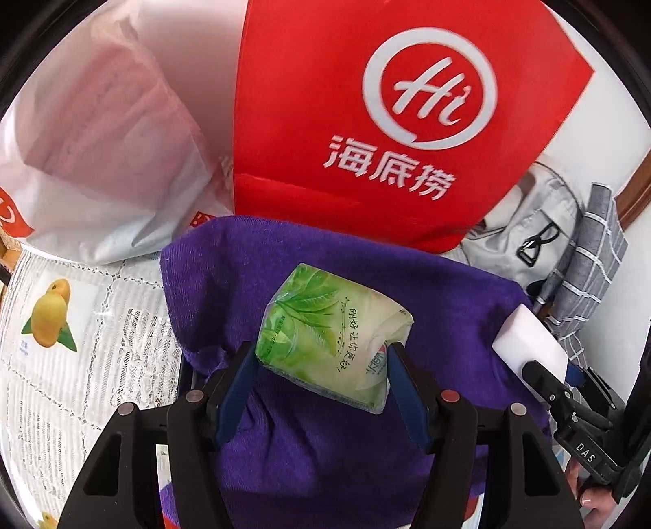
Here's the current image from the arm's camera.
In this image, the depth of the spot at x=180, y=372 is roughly 11.8 cm.
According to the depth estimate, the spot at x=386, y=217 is 19.9 cm from the camera.
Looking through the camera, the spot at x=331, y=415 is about 15.4 cm away.
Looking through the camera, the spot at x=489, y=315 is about 23.2 cm away.
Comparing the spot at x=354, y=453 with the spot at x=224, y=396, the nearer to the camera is the spot at x=224, y=396.
